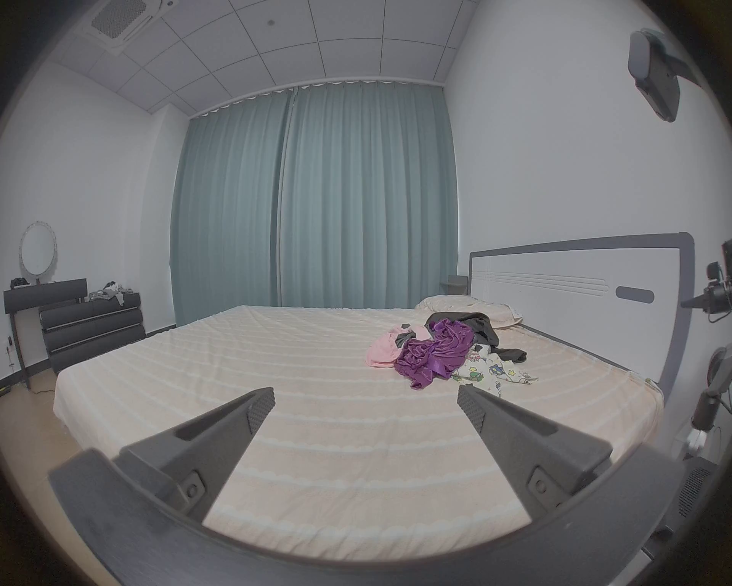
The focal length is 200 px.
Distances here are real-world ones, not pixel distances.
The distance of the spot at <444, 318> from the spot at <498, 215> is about 3.0ft.
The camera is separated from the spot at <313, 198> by 5.7ft.
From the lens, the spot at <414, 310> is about 4.8ft away.
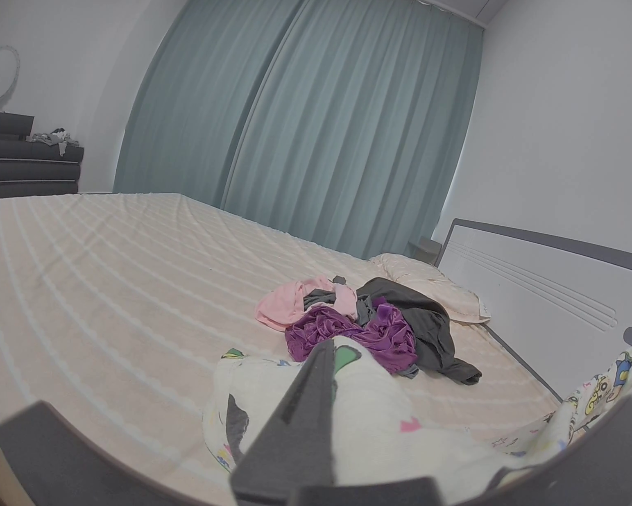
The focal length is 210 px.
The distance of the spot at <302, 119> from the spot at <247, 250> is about 4.0ft.
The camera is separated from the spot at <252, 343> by 1.3ft.
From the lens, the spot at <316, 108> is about 4.7ft away.
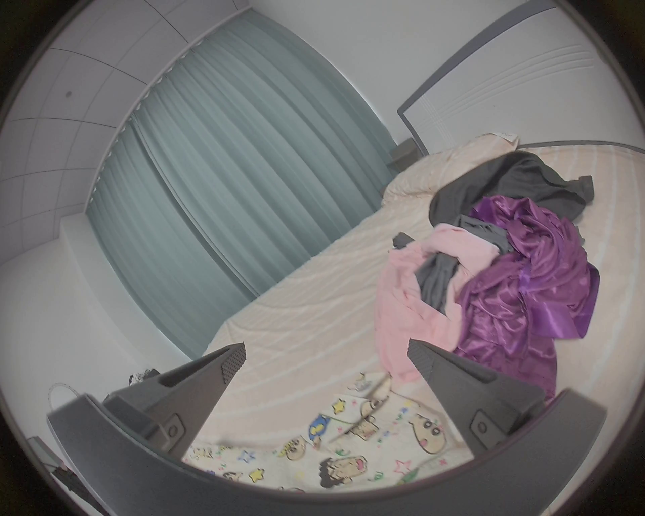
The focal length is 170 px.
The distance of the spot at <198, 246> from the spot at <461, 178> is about 5.8ft.
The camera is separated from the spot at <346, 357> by 1.0ft.
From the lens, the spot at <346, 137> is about 4.0ft away.
